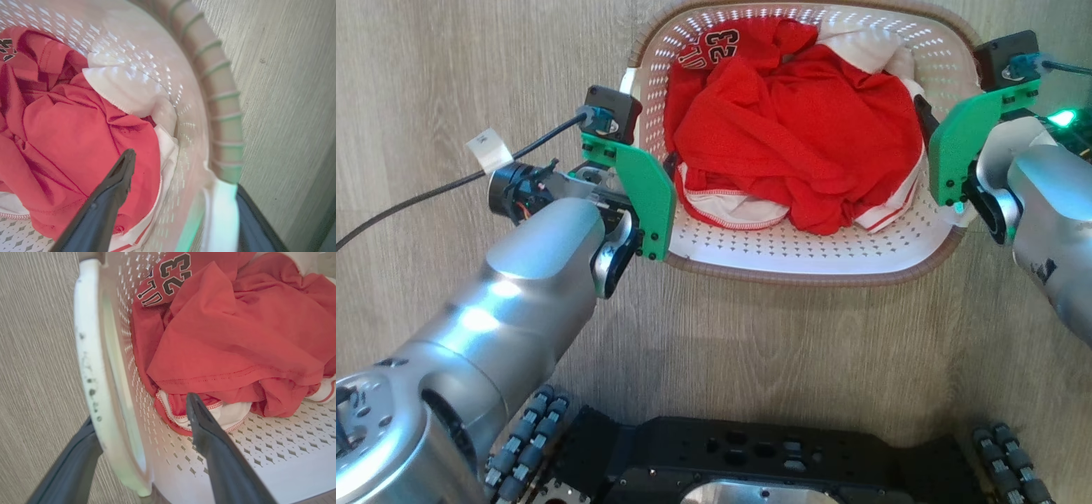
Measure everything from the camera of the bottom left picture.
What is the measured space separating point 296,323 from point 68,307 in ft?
0.827

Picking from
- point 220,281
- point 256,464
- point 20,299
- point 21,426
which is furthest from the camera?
point 21,426

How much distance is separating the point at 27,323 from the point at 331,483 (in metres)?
0.335

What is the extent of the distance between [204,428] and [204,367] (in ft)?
0.342

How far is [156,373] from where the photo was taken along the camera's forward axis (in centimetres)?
18.8

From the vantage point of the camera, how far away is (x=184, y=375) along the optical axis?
0.183 meters

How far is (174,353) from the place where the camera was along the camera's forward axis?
0.578ft

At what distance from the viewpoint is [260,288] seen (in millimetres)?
192

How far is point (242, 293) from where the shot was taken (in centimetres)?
18.9

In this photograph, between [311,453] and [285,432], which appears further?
[285,432]

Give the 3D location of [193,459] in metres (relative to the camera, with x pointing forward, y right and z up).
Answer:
(0.177, 0.024, -0.077)

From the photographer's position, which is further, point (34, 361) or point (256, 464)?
point (34, 361)

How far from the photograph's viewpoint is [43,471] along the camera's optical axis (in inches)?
9.64

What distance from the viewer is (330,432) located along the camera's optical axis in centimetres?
19.2

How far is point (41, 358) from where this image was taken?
21.2cm

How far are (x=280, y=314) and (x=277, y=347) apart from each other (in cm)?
4.5

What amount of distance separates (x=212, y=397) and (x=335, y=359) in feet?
0.490

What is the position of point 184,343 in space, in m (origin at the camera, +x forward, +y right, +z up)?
(0.171, 0.015, 0.032)

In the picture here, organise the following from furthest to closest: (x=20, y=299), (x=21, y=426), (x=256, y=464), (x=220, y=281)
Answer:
(x=21, y=426) → (x=20, y=299) → (x=256, y=464) → (x=220, y=281)

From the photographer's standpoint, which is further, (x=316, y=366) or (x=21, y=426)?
(x=21, y=426)

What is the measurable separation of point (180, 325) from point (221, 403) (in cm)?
10.1

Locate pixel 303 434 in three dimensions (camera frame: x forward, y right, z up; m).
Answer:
(0.197, 0.142, -0.060)

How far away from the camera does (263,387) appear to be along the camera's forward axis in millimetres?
199
